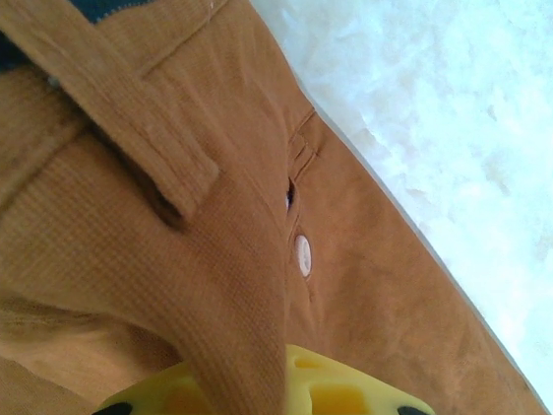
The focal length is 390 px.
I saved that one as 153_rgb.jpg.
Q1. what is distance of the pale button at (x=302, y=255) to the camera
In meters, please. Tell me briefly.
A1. The depth is 0.204 metres.

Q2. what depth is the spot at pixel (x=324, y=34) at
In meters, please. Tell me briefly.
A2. Close to 0.222 metres.

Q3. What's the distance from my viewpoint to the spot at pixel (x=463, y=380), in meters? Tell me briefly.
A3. Roughly 0.234 metres from the viewpoint.

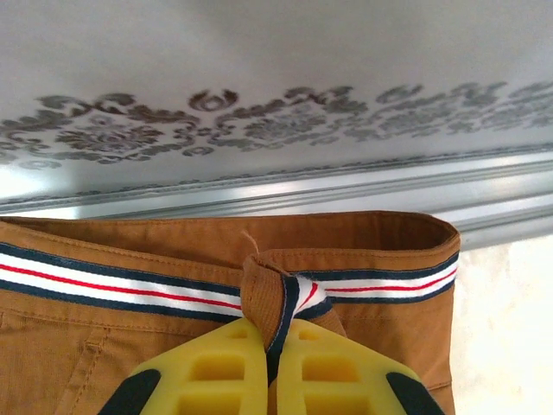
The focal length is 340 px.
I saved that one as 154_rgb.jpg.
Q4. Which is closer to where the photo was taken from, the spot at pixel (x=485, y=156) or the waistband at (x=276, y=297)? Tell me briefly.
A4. Going with the waistband at (x=276, y=297).

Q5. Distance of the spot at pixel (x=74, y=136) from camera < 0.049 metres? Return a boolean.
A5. false

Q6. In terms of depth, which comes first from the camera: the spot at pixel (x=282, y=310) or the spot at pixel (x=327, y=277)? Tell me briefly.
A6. It looks like the spot at pixel (x=282, y=310) is nearer.

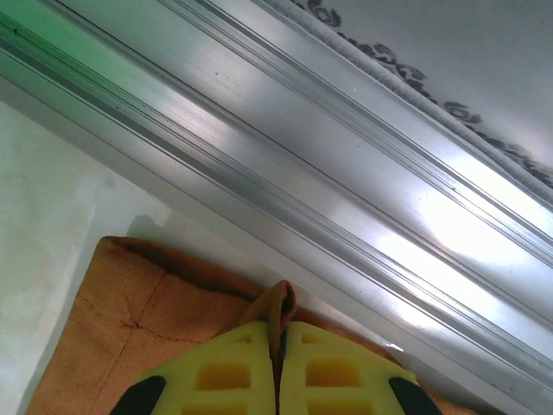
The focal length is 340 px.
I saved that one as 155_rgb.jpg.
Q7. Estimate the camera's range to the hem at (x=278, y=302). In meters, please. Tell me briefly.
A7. Close to 0.086 metres.

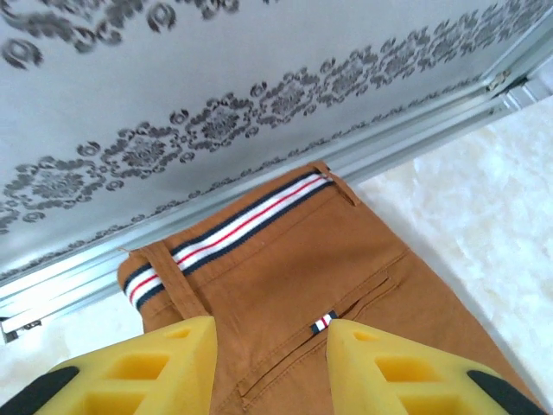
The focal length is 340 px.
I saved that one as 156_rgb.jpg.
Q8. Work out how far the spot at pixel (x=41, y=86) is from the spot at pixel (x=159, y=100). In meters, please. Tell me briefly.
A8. About 0.062 metres apart.

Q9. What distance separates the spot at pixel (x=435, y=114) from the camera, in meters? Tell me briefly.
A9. 0.410 metres.

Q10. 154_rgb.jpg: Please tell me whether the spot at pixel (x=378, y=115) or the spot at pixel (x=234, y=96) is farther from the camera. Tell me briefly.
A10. The spot at pixel (x=378, y=115).

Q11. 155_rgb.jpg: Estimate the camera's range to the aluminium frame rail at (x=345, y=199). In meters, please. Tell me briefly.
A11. Maybe 0.094 metres.

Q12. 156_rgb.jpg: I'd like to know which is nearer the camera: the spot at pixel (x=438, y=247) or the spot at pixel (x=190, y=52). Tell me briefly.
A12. the spot at pixel (x=190, y=52)

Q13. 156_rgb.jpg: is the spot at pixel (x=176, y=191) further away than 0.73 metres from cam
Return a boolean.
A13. false

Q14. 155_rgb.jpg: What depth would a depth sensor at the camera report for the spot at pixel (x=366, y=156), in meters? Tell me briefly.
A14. I'd estimate 0.093 metres.

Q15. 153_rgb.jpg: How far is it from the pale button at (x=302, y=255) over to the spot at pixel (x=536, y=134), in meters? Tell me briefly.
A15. It comes to 0.190 metres.

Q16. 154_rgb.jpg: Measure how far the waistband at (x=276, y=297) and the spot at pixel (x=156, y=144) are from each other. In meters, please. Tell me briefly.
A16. It's about 0.076 metres.

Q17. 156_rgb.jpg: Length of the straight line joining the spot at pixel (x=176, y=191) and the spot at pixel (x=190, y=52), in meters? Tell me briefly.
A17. 0.165 metres or so.

